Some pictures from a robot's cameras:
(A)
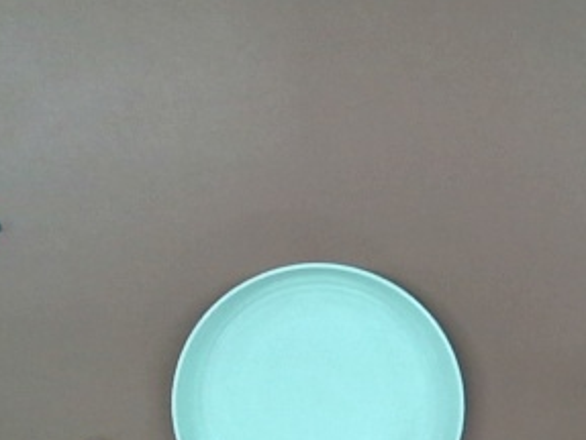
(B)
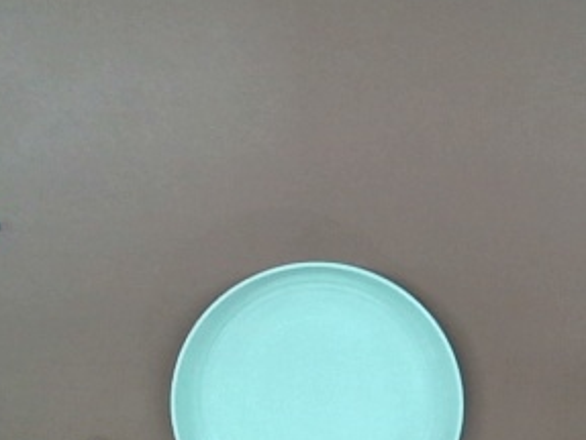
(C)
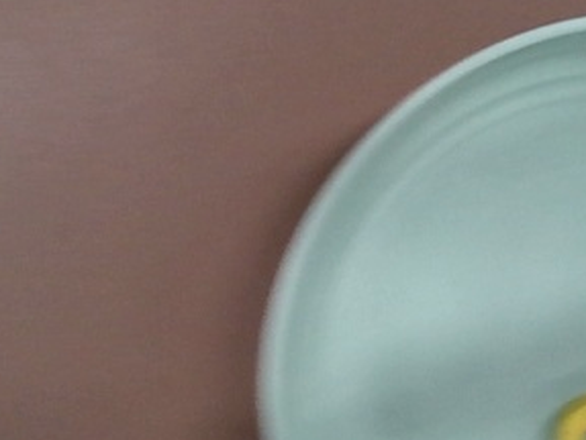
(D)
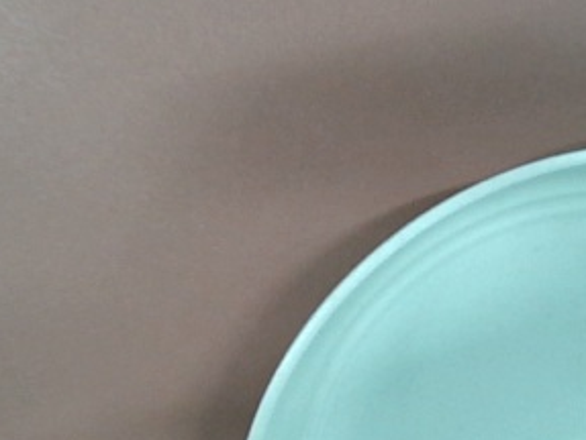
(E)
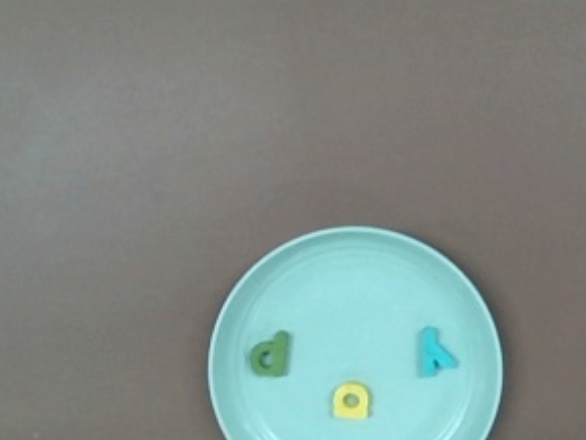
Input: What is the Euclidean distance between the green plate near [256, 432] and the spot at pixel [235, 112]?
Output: 8.8 inches
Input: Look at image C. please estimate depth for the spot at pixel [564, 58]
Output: 8.1 inches
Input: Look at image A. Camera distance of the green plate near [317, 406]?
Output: 21.6 inches
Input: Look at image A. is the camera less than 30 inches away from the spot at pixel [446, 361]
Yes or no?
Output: yes
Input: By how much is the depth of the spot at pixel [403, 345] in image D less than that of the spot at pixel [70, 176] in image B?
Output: 14.2 inches
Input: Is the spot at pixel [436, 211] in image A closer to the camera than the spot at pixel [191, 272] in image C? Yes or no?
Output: no
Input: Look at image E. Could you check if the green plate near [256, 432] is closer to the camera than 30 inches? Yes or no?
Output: yes
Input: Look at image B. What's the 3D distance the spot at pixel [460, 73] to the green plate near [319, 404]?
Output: 9.7 inches
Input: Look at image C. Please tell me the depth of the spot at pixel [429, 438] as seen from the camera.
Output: 9.2 inches
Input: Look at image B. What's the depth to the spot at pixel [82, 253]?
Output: 22.4 inches
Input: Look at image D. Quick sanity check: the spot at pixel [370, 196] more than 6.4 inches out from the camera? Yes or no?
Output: yes
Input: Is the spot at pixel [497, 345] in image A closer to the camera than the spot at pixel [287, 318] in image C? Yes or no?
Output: no
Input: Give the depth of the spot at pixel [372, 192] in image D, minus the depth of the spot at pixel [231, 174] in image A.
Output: -13.8 inches
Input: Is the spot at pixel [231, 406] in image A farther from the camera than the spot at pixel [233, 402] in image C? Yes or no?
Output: yes
